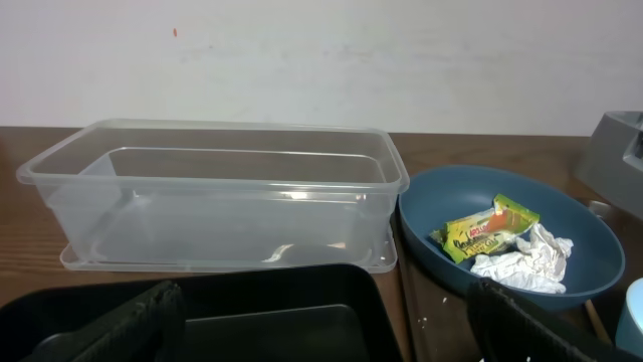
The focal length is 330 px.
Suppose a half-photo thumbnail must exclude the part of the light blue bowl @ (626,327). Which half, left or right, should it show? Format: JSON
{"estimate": "left"}

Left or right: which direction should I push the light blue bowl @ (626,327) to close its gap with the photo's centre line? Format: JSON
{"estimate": "left"}

